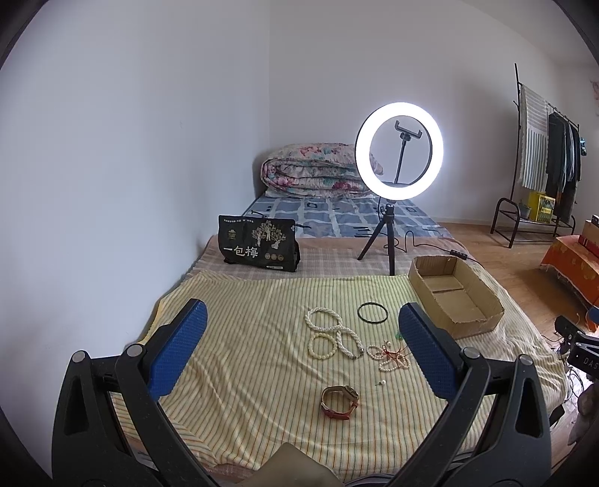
The tripod lies at roughly 61.5 cm from the camera.
To fit around the black printed bag, the fingers should spread 15.0 cm.
The camera is separated from the orange-strap watch by 29.3 cm.
Measured point to point, the orange-strap watch located at x=340, y=402 and the tripod located at x=390, y=228 are 47.0 cm apart.
Of the small earring and the black printed bag, nearest the camera position is the small earring.
Given the folded quilt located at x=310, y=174 and the yellow striped cloth, the farther one from the lens is the folded quilt.
